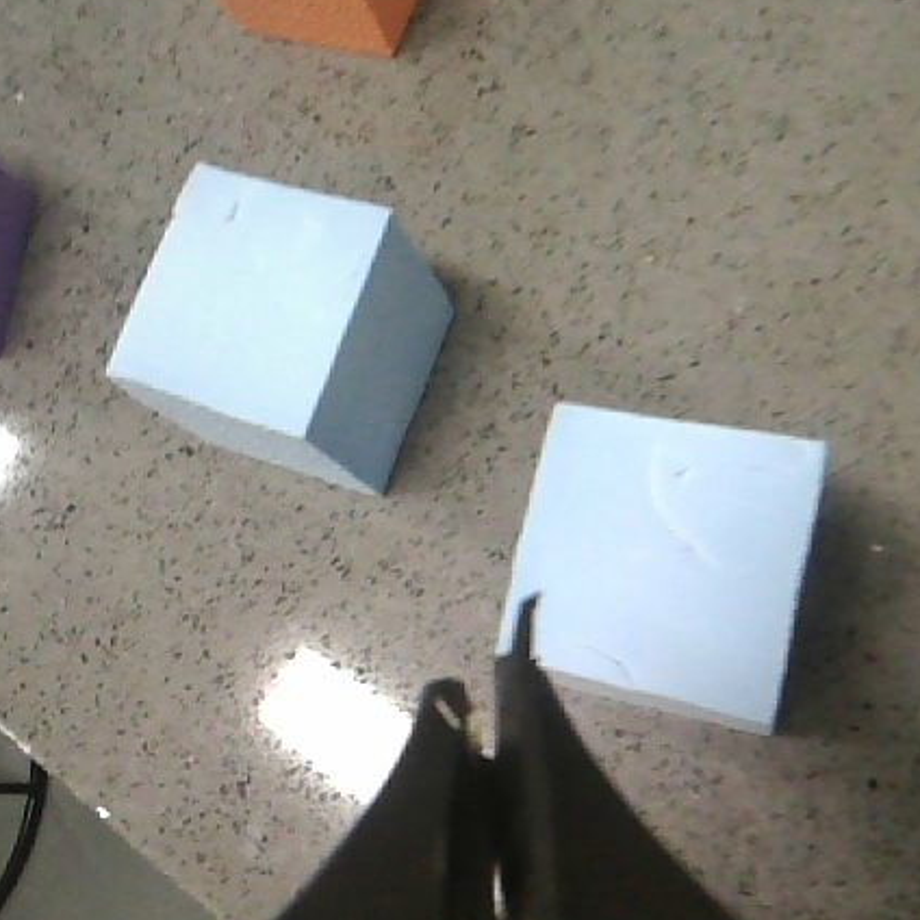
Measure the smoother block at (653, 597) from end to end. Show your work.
Real span ≈ 5.9 cm
Edges: (633, 698), (688, 424)
Apparent span = √((688 − 633)² + (698 − 424)²) = 279 px
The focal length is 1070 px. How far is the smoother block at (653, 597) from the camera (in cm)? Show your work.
Distance = focal length × real span / apparent span = 1070 × 5.9 / 279 = 22.6 cm
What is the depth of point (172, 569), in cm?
31.6
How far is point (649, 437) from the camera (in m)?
0.231
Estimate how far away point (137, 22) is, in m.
0.374
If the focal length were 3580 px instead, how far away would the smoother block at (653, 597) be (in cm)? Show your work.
Distance = focal length × real span / apparent span = 3580 × 5.9 / 279 = 75.7 cm
